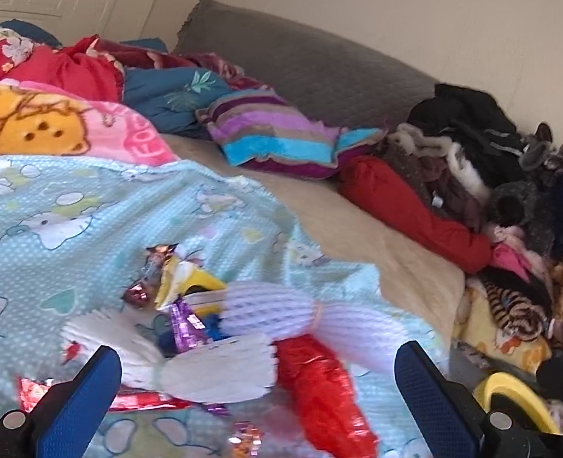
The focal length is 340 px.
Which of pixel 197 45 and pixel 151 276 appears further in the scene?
pixel 197 45

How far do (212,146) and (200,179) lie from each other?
32.1cm

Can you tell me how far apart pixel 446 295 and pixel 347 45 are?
4.785 feet

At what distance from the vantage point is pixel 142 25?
2397mm

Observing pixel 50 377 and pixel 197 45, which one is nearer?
pixel 50 377

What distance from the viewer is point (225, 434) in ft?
0.618

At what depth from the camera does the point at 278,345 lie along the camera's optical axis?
0.799 ft

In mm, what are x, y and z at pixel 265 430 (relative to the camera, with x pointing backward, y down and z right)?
(-202, 138, -9)

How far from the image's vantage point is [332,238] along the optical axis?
61.6 centimetres

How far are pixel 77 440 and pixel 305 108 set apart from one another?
1.705m

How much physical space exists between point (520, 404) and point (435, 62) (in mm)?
1699

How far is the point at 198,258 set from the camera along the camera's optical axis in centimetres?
34.6

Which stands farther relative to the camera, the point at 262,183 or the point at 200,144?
the point at 200,144

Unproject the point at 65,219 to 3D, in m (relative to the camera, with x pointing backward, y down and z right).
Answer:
(-0.295, -0.014, -0.221)

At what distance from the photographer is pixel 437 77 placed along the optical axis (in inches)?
60.00

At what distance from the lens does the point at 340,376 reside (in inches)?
9.14

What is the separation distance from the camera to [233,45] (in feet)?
5.843

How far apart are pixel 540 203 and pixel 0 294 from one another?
120.6cm

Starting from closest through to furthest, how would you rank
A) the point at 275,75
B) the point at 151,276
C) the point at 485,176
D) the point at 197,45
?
1. the point at 151,276
2. the point at 485,176
3. the point at 275,75
4. the point at 197,45

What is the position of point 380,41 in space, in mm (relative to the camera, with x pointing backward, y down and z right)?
(-1625, -1056, 567)

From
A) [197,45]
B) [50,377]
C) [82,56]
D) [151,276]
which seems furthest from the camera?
[197,45]

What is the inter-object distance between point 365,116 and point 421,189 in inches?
28.86

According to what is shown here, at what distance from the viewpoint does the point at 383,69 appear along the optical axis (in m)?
1.489
